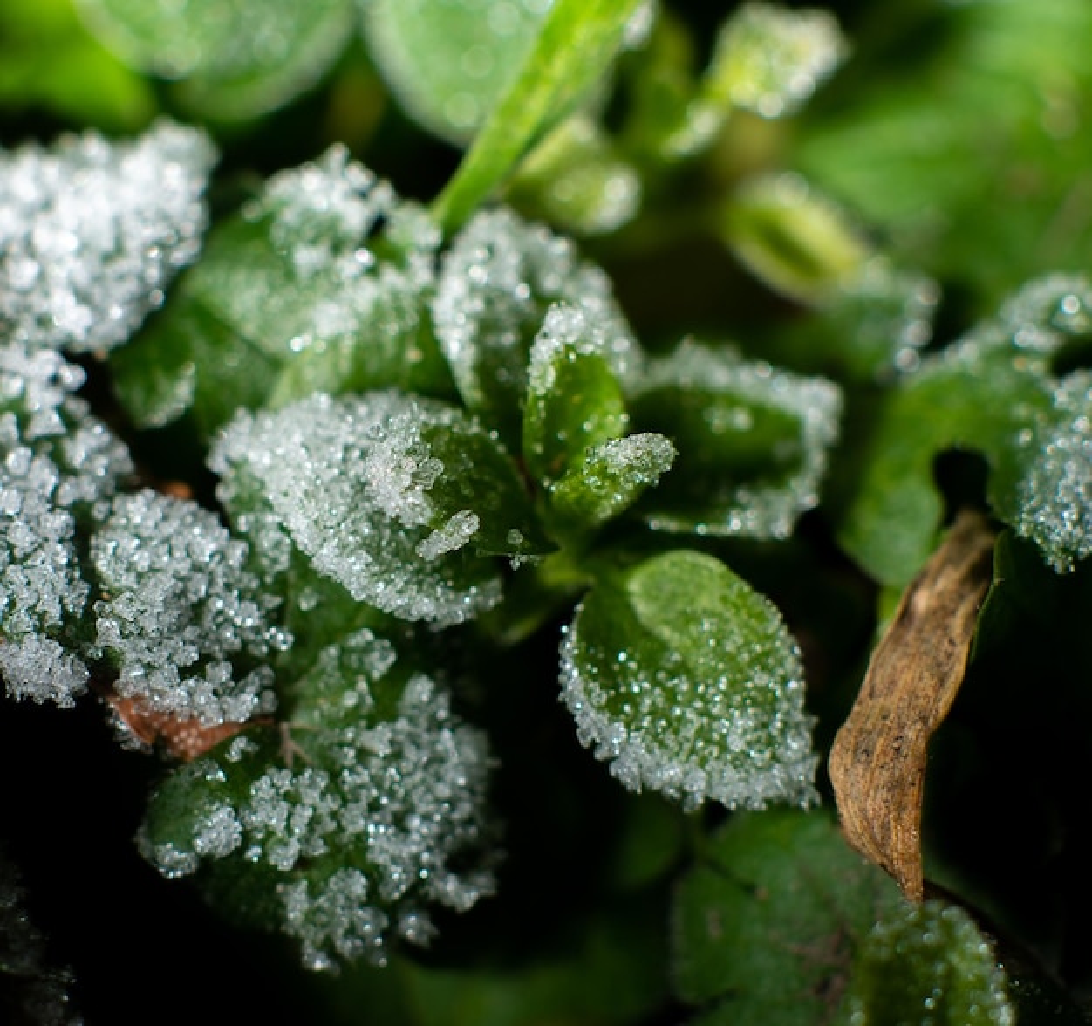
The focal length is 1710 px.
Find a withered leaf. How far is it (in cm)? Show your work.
Position in the image: (909, 704)
Edge pixels: (867, 857), (965, 512)
Size in pixels = √((965 - 867)² + (857 - 512)²) = 359 px
Physical size ≈ 1.5 cm
Distance = focal length · physical size / size in pixels = 1710 · 1.5 / 359 = 7.1 cm
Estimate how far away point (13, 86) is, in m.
0.094
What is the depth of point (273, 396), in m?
0.075
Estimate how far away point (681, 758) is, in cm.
6.8
